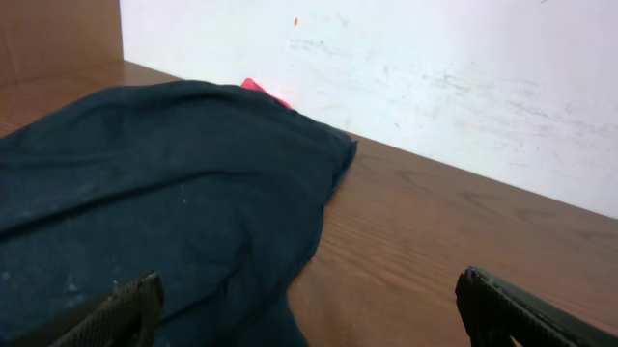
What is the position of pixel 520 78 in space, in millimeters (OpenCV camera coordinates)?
(343, -157, 510)

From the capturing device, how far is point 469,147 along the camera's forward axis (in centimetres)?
58.3

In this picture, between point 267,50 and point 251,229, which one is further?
point 267,50

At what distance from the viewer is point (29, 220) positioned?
20.8 centimetres

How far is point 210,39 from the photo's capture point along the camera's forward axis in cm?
59.7

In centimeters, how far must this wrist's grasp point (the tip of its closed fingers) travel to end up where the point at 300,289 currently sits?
20.8

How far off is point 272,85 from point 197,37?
17.1 centimetres

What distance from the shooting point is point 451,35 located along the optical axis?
1.651 ft

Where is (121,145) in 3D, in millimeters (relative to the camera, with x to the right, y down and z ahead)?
(-175, -27, 286)

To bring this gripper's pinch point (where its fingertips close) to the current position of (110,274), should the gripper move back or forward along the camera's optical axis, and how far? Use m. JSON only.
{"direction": "forward", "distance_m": 0.112}

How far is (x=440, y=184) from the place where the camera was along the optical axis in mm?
530

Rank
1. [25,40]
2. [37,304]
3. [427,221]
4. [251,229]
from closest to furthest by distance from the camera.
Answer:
[37,304]
[251,229]
[427,221]
[25,40]

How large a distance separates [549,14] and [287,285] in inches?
21.23

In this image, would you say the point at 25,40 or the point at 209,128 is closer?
the point at 209,128

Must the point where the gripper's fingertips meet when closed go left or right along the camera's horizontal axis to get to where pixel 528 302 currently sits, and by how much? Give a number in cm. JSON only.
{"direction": "right", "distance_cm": 5.1}

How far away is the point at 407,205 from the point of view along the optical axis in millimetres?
451

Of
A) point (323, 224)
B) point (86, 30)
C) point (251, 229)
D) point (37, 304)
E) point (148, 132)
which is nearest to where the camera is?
point (37, 304)

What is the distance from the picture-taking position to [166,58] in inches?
25.09

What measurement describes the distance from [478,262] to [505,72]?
0.32 m

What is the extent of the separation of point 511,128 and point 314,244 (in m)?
0.44

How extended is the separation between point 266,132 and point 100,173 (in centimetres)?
17.2

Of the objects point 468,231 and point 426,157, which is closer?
point 468,231

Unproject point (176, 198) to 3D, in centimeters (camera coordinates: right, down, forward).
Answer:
(-10.9, 2.0, 25.2)

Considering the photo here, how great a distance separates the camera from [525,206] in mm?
537

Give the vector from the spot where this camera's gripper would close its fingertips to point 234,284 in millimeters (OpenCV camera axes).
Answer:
(-56, 49, 137)

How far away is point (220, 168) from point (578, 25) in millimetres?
556

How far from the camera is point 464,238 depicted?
1.370 ft
